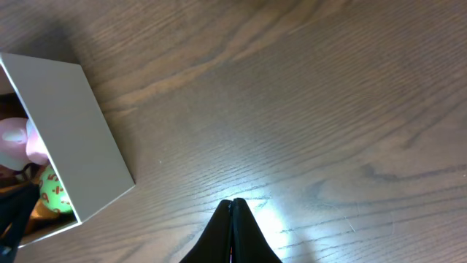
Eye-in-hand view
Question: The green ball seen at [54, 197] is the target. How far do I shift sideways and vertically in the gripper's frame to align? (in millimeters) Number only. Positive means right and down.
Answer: -203, 110

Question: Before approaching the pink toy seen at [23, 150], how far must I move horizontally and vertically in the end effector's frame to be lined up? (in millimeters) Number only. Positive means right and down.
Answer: -253, 69

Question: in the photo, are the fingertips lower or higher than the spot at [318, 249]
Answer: higher

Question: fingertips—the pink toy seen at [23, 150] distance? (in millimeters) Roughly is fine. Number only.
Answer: 315

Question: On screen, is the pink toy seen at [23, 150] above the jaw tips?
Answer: yes

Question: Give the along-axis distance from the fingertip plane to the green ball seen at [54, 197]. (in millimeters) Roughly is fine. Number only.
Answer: 139

